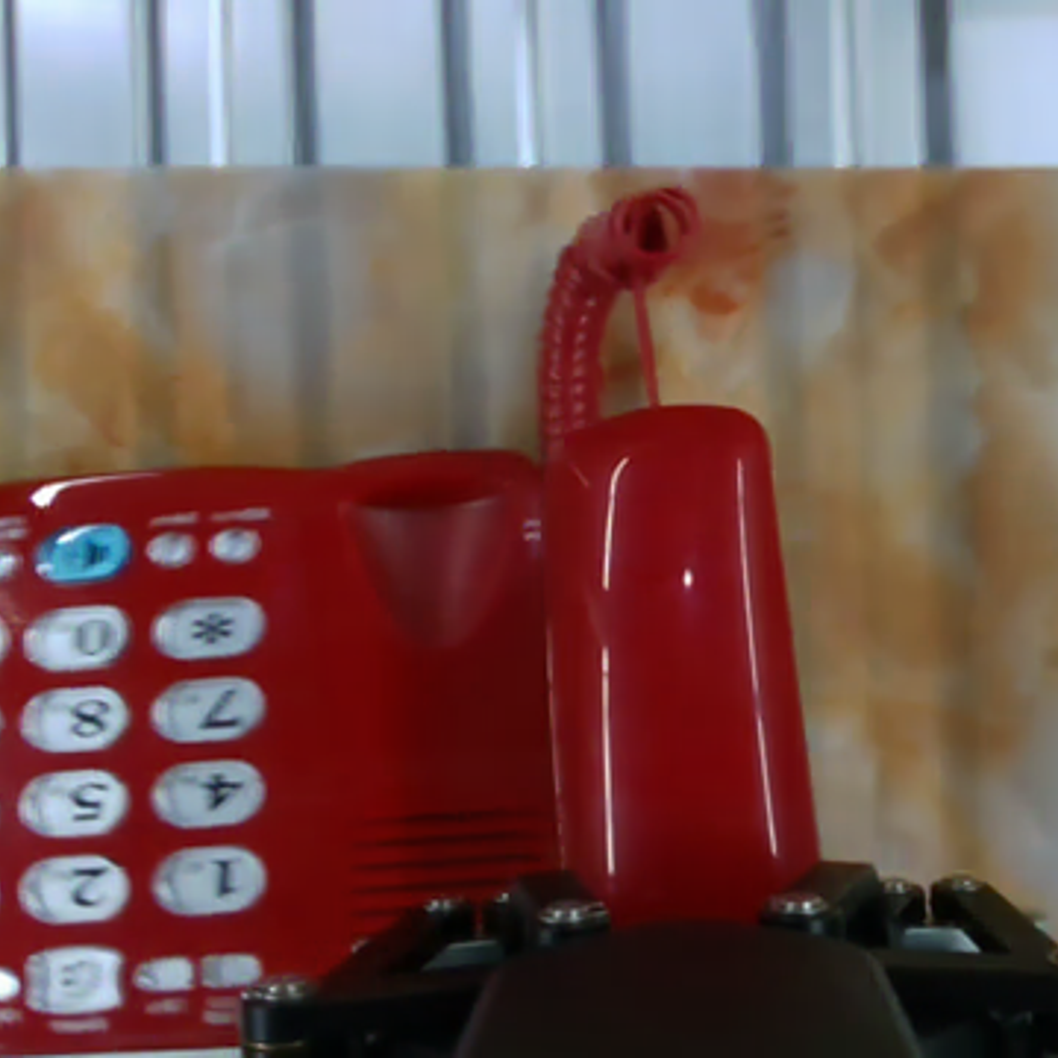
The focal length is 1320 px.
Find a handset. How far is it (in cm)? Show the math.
Pixel: (677, 730)
Opposite edges: (549, 573), (780, 547)
Span in the image = √((780 - 549)² + (573 - 547)²) = 232 px
Actual span ≈ 3.4 cm
Depth = focal length × actual span / span in the image = 1320 × 3.4 / 232 = 19.3 cm
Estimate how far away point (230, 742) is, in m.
0.29
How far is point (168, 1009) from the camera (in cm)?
28.4
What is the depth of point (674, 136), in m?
0.33
